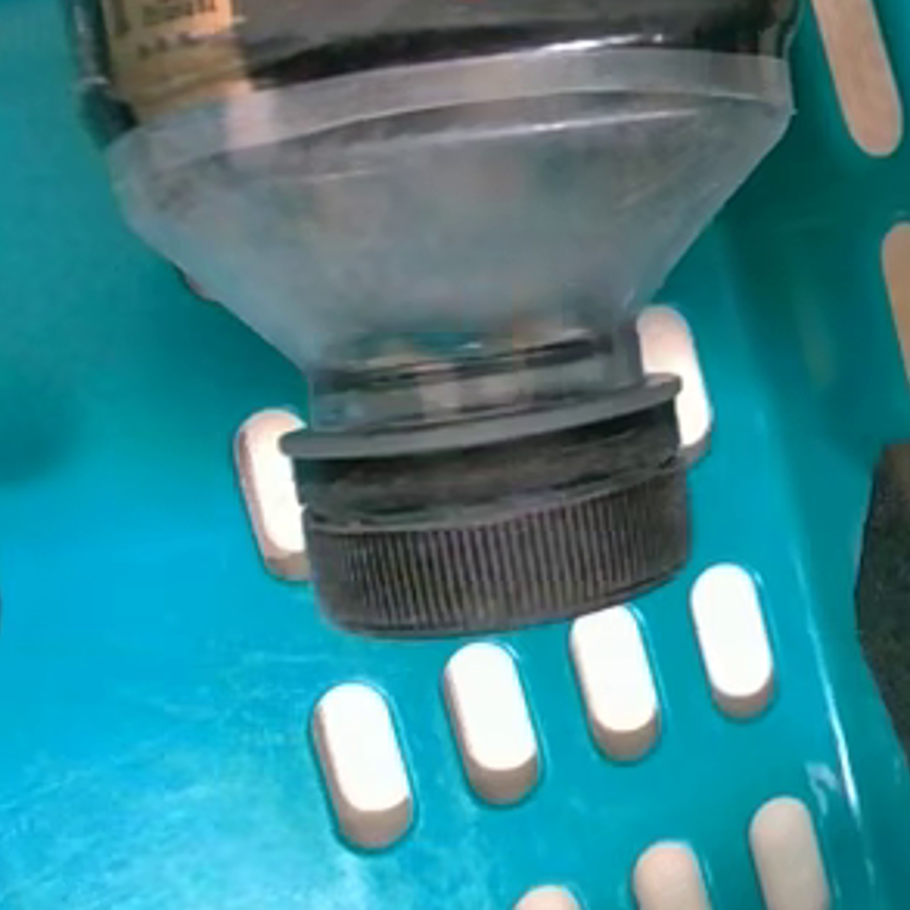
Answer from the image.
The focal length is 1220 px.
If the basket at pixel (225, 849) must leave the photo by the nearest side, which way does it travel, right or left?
left
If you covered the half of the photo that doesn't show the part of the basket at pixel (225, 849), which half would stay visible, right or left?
left
